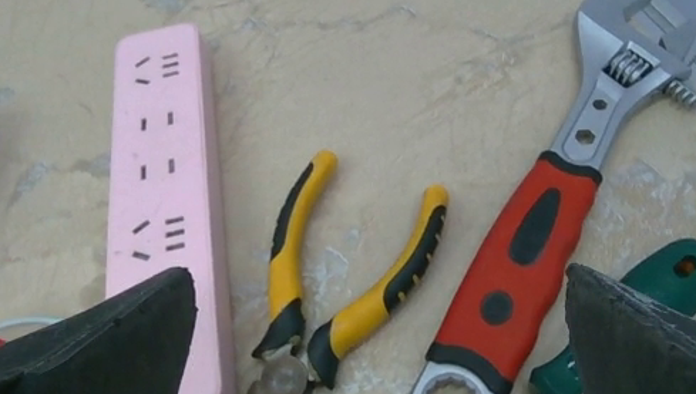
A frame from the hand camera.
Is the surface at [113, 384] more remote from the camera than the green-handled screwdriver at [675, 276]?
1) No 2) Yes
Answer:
1
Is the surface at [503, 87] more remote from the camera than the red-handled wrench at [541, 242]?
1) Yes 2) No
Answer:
1
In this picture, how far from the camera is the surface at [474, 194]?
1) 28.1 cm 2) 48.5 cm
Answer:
1
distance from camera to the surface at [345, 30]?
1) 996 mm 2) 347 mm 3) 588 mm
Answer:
2
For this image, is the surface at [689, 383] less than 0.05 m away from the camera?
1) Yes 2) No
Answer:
2
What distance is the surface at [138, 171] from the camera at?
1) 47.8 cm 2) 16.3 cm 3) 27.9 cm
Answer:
3
